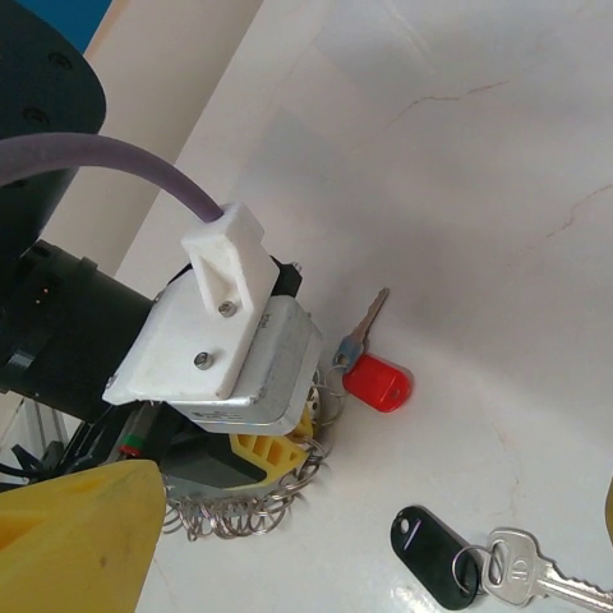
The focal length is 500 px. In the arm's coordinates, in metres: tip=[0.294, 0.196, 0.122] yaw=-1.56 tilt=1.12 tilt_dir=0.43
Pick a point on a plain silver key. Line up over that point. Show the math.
Plain silver key: pixel (534, 574)
Going straight down, the gripper lands at: (597, 529)
Error right in the image ≈ -0.024 m
Error up in the image ≈ -0.014 m
Image right, in the arm's axes = (cos(yaw), sin(yaw)) = (cos(-1.56), sin(-1.56)) = (0.011, -1.000)
Image up, in the arm's axes = (-sin(yaw), cos(yaw)) = (1.000, 0.011)
Move = error right · image right + error up · image up = -0.024 · (0.011, -1.000) + (-0.014) · (1.000, 0.011) = (-0.014, 0.024) m
Target = tip + move = (0.294, 0.196) + (-0.014, 0.024) = (0.280, 0.220) m
Distance to move = √((-0.014)² + 0.024²) = 0.028 m
Lined up before moving (within 0.02 m)? 0.028 ≥ 0.02, so no
